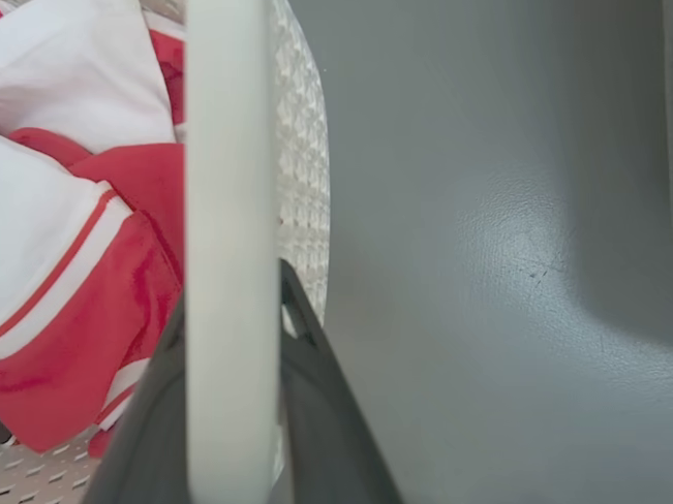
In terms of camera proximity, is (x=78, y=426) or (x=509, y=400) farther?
(x=509, y=400)

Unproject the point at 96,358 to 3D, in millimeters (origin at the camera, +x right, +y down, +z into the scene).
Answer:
(-91, 42, 184)

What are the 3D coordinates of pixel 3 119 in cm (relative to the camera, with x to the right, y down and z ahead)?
(-13.4, -5.4, 18.1)

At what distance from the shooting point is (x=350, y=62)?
0.763ft

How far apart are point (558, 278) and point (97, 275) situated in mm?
181

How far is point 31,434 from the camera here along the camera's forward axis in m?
0.188

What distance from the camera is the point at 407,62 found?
0.228 m

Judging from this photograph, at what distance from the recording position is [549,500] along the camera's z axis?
9.29 inches

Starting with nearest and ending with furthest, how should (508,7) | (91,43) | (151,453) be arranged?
(151,453)
(91,43)
(508,7)

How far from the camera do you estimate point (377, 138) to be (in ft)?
0.760

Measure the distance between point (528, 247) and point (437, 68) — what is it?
8.3 cm

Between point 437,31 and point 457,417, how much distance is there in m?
0.166

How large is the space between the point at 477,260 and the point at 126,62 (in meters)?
0.163

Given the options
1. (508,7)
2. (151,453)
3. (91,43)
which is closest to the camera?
(151,453)

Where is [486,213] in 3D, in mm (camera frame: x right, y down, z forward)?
(61, -17, 227)

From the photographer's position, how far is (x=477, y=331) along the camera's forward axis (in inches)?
9.14

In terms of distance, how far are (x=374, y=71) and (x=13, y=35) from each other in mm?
151

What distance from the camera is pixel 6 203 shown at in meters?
0.166

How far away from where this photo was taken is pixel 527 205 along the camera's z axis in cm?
22.5

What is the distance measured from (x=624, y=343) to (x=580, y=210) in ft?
0.179

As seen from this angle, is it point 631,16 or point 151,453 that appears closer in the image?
point 151,453

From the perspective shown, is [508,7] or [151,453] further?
[508,7]

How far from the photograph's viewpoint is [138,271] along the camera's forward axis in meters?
0.178
